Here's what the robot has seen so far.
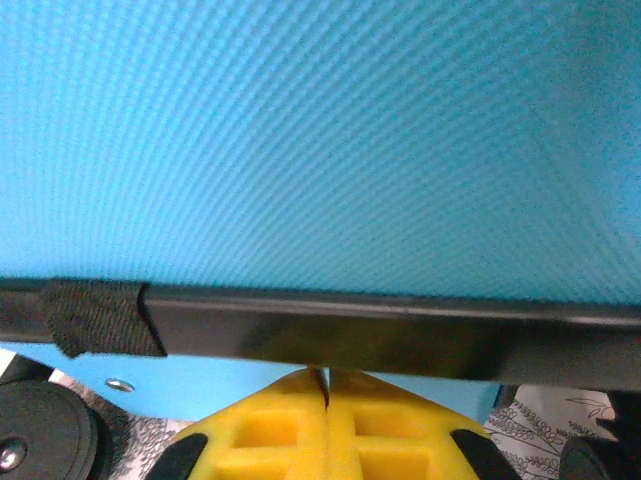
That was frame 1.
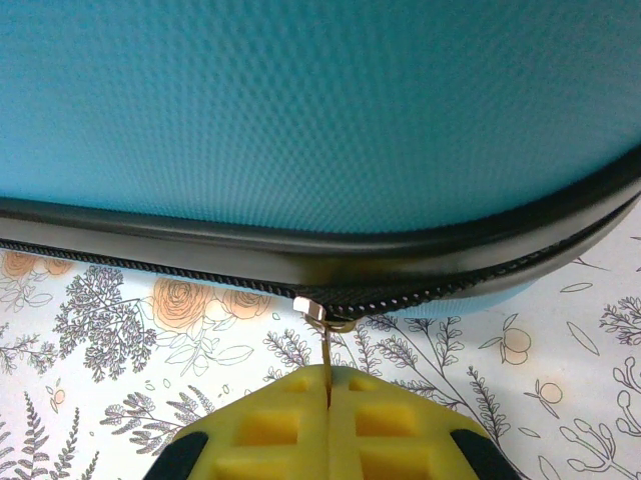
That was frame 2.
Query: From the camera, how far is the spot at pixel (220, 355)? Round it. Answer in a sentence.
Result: The camera is 0.19 m from the spot at pixel (220, 355).
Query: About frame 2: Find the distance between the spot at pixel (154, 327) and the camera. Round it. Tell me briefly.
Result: Somewhere near 0.21 m.
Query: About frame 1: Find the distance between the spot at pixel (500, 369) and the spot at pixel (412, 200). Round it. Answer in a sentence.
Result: My estimate is 0.04 m.
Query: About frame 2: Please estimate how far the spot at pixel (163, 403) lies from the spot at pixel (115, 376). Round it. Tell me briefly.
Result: Roughly 0.04 m.
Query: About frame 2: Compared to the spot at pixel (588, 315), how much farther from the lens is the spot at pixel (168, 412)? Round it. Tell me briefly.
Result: Something like 0.04 m.
